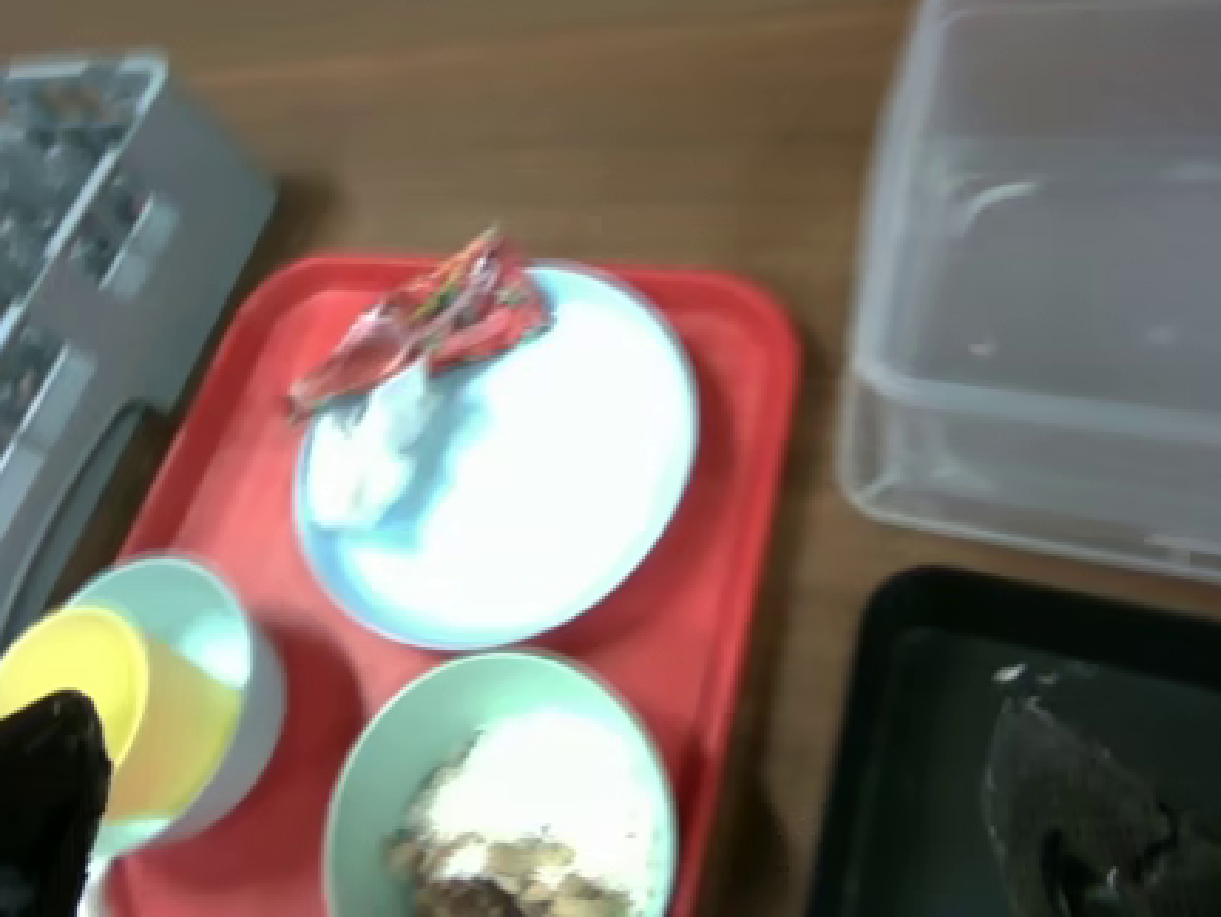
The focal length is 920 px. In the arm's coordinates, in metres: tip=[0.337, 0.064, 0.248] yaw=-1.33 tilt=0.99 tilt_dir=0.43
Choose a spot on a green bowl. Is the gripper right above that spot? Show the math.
Green bowl: pixel (481, 688)
Spot straight below the gripper: (764, 885)
Gap right in the image ≈ -0.091 m
Gap up in the image ≈ 0.064 m
Image right, in the arm's axes = (cos(yaw), sin(yaw)) = (cos(-1.33), sin(-1.33)) = (0.238, -0.971)
Image up, in the arm's axes = (-sin(yaw), cos(yaw)) = (0.971, 0.238)
Move = gap right × image right + gap up × image up = -0.091 × (0.238, -0.971) + 0.064 × (0.971, 0.238) = (0.040, 0.104) m
New position = tip + move = (0.337, 0.064) + (0.040, 0.104) = (0.377, 0.168) m
Length of the move = √(0.040² + 0.104²) = 0.111 m
Lined up (within 0.02 m)? 0.111 ≥ 0.02, so no
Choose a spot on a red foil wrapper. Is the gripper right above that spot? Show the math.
Red foil wrapper: pixel (461, 310)
Spot straight below the gripper: (764, 885)
Gap right in the image ≈ -0.111 m
Gap up in the image ≈ 0.239 m
Image right, in the arm's axes = (cos(yaw), sin(yaw)) = (cos(-1.33), sin(-1.33)) = (0.238, -0.971)
Image up, in the arm's axes = (-sin(yaw), cos(yaw)) = (0.971, 0.238)
Move = gap right × image right + gap up × image up = -0.111 × (0.238, -0.971) + 0.239 × (0.971, 0.238) = (0.206, 0.165) m
New position = tip + move = (0.337, 0.064) + (0.206, 0.165) = (0.543, 0.229) m
Length of the move = √(0.206² + 0.165²) = 0.264 m
Lined up (within 0.02 m)? 0.264 ≥ 0.02, so no
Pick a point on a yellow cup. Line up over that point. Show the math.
Yellow cup: pixel (166, 705)
Spot straight below the gripper: (764, 885)
Gap right in the image ≈ -0.196 m
Gap up in the image ≈ 0.054 m
Image right, in the arm's axes = (cos(yaw), sin(yaw)) = (cos(-1.33), sin(-1.33)) = (0.238, -0.971)
Image up, in the arm's axes = (-sin(yaw), cos(yaw)) = (0.971, 0.238)
Move = gap right × image right + gap up × image up = -0.196 × (0.238, -0.971) + 0.054 × (0.971, 0.238) = (0.006, 0.203) m
New position = tip + move = (0.337, 0.064) + (0.006, 0.203) = (0.343, 0.267) m
Length of the move = √(0.006² + 0.203²) = 0.203 m
Lined up before the move (within 0.02 m)? 0.203 ≥ 0.02, so no
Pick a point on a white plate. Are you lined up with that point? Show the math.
White plate: pixel (532, 515)
Spot straight below the gripper: (764, 885)
Gap right in the image ≈ -0.082 m
Gap up in the image ≈ 0.143 m
Image right, in the arm's axes = (cos(yaw), sin(yaw)) = (cos(-1.33), sin(-1.33)) = (0.238, -0.971)
Image up, in the arm's axes = (-sin(yaw), cos(yaw)) = (0.971, 0.238)
Move = gap right × image right + gap up × image up = -0.082 × (0.238, -0.971) + 0.143 × (0.971, 0.238) = (0.119, 0.114) m
New position = tip + move = (0.337, 0.064) + (0.119, 0.114) = (0.456, 0.178) m
Length of the move = √(0.119² + 0.114²) = 0.165 m
Lined up (within 0.02 m)? 0.165 ≥ 0.02, so no
